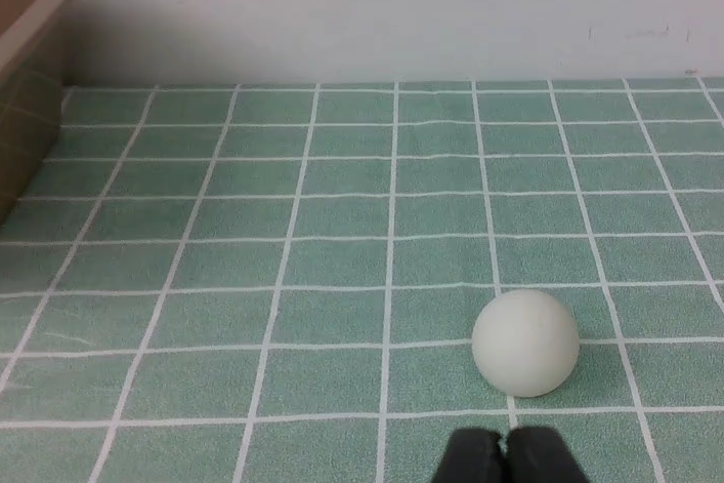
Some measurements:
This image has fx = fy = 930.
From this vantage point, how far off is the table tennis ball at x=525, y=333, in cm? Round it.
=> Its depth is about 34 centimeters.
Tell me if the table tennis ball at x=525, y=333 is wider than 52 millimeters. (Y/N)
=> N
